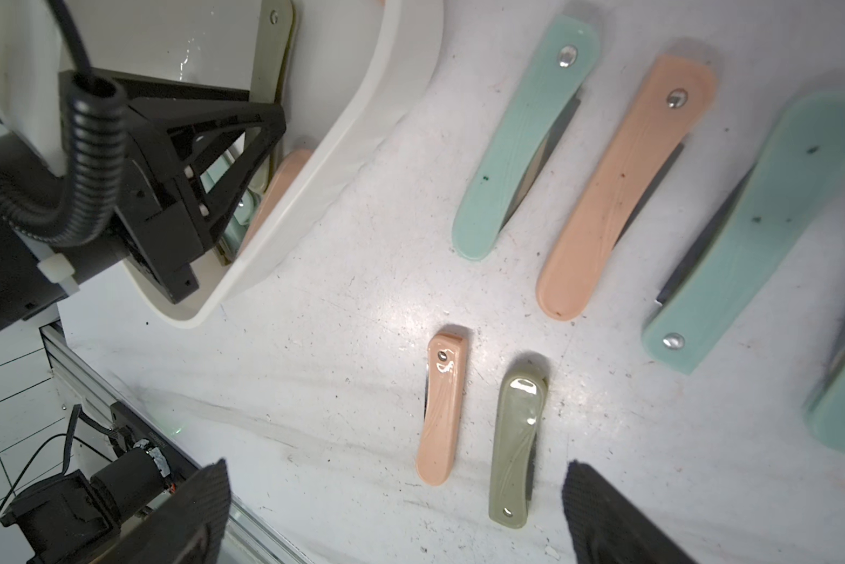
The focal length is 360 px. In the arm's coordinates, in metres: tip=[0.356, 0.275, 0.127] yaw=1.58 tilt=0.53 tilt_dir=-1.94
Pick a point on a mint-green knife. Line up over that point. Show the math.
Mint-green knife: at (813, 147)
Spot straight below the gripper: (498, 328)
Offset right in the picture ≈ 0.094 m
Offset up in the picture ≈ 0.081 m
Picture right, in the arm's axes = (cos(yaw), sin(yaw)) = (cos(1.58), sin(1.58)) = (-0.009, 1.000)
Picture up, in the arm's axes = (-sin(yaw), cos(yaw)) = (-1.000, -0.009)
Move = offset right × picture right + offset up × picture up = 0.094 × (-0.009, 1.000) + 0.081 × (-1.000, -0.009) = (-0.082, 0.093) m
Target = tip + move = (0.356, 0.275) + (-0.082, 0.093) = (0.274, 0.368) m
Distance to move = √((-0.082)² + 0.093²) = 0.124 m
Lined up to begin with (within 0.02 m)? 0.124 ≥ 0.02, so no
